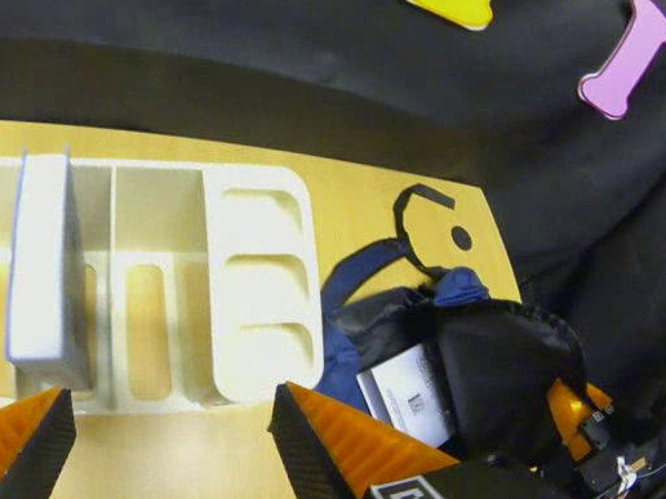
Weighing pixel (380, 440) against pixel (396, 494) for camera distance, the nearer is pixel (396, 494).
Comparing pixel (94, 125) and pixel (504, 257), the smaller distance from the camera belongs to pixel (94, 125).
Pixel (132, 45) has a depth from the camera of 39cm.
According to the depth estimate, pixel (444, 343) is 51cm from the camera.
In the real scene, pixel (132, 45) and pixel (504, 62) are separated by 51cm, point to point.
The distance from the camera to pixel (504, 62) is 50cm.
